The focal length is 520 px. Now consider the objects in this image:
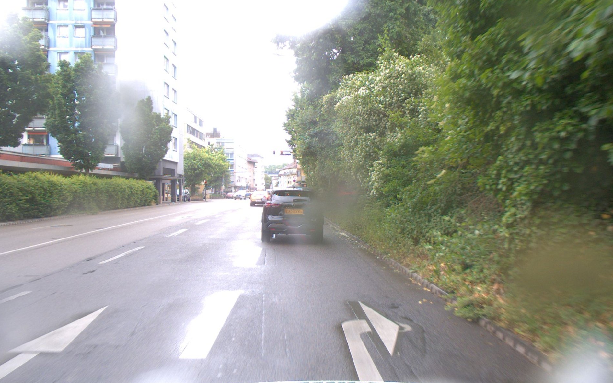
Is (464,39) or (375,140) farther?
(375,140)

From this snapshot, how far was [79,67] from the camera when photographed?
123 feet

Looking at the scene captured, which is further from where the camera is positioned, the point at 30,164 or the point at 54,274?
the point at 30,164

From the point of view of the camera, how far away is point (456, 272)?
25.3 ft

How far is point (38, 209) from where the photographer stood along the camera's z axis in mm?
28027

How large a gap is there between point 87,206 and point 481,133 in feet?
108

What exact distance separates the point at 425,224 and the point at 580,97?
562cm

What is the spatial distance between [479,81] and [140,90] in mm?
55172

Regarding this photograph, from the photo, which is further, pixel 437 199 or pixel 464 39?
pixel 437 199

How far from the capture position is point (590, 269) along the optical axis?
17.6ft

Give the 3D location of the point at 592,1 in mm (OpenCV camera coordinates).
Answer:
(1719, -1089, 3128)

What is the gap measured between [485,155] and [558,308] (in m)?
2.35

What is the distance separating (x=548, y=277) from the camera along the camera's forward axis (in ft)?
18.9

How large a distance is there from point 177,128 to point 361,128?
168 ft

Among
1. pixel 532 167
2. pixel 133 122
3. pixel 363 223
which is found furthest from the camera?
pixel 133 122

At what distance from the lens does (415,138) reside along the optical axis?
1317 centimetres

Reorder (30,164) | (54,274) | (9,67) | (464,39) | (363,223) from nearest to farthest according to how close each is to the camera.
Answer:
(464,39), (54,274), (363,223), (9,67), (30,164)

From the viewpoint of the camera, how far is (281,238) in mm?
14345

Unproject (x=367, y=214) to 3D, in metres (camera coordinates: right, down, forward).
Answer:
(1.86, 0.67, 15.93)

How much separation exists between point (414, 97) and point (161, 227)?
1094cm

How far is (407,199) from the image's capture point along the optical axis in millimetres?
11495

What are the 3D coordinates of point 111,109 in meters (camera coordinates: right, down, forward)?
(-14.37, -5.77, 38.56)

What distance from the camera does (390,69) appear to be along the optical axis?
611 inches
